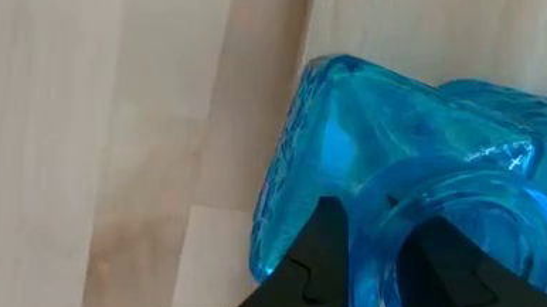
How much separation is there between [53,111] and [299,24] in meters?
0.128

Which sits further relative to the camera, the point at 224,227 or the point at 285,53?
the point at 224,227

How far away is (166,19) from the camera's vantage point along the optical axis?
0.229 m

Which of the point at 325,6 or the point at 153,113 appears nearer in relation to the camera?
the point at 325,6

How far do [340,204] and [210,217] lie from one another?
0.164 meters

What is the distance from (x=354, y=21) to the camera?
19.8cm

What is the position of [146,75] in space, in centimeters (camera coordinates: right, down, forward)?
(-6.2, -3.8, 23.4)

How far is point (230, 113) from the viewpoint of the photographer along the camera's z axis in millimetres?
245

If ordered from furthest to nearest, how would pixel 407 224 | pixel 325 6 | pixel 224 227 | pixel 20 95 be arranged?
pixel 224 227
pixel 20 95
pixel 325 6
pixel 407 224

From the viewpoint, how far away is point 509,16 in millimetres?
208

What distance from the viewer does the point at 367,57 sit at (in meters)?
0.203

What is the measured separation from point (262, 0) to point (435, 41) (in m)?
0.088

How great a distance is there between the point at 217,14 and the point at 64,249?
0.145m

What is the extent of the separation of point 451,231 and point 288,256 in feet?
0.106

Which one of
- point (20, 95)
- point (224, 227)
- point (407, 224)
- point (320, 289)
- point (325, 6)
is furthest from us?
point (224, 227)

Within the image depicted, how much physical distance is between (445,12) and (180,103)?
0.447ft

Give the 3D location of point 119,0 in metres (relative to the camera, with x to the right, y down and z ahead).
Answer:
(-0.071, -0.072, 0.224)

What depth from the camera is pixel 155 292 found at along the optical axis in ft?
0.871

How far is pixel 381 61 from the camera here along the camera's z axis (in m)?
0.205

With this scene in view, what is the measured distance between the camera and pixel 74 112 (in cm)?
23.4

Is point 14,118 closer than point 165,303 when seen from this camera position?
Yes

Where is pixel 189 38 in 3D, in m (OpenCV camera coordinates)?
(-0.041, -0.057, 0.232)

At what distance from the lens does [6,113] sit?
0.230 meters
